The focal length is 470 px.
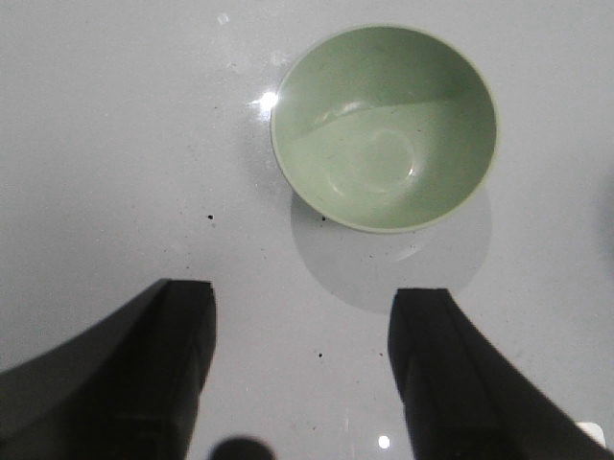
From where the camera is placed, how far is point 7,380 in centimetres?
7.3

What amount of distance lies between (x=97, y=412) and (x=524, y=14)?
40.1cm

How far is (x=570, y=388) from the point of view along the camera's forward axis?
0.950 ft

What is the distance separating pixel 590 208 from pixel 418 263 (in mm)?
123

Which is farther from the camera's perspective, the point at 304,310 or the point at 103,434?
the point at 304,310

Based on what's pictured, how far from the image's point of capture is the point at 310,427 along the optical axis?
0.950 ft

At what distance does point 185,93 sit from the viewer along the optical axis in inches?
14.20

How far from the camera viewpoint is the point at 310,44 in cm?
36.9

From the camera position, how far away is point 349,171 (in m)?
0.333

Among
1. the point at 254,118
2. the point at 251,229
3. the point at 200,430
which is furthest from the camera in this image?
the point at 254,118

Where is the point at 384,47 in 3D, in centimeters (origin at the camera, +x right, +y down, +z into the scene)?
(5.1, -10.8, 31.6)

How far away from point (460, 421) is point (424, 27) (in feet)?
1.149

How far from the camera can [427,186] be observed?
0.317m

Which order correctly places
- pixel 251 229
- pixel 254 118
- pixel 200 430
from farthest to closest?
pixel 254 118, pixel 251 229, pixel 200 430

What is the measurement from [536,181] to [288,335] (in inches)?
7.90

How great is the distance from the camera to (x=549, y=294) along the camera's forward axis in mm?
306

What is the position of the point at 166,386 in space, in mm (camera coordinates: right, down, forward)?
(-24, 31, 82)

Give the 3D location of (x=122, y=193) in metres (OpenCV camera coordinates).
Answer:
(-0.133, -0.011, 0.339)

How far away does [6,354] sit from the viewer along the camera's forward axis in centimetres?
30.9

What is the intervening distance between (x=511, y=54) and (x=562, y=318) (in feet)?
0.642

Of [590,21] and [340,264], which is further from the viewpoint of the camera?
[590,21]

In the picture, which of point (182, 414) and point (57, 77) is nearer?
point (182, 414)

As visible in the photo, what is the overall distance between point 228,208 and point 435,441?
10.53 inches
